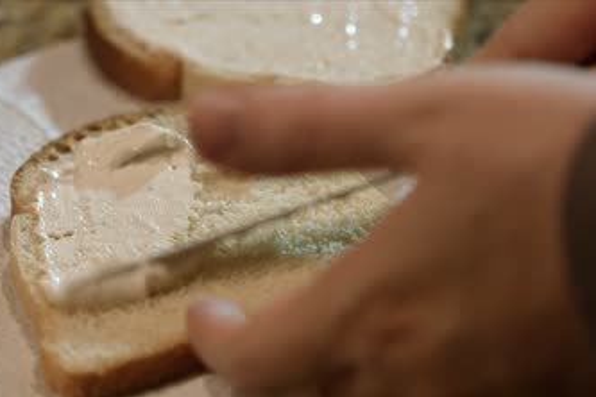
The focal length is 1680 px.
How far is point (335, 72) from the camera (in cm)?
57.8
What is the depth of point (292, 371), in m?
0.386
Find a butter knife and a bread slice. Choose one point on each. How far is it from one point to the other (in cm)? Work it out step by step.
Butter knife: pixel (178, 258), depth ≈ 46.2 cm
Bread slice: pixel (161, 319), depth ≈ 46.0 cm
Offset in the image plane ≈ 1.7 cm
Depth offset = 46.2 - 46.0 = 0.2 cm
Straight-line distance = √(offset in the image plane² + depth offset²) = √(1.7² + 0.2²) = 1.7 cm
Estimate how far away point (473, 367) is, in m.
0.368
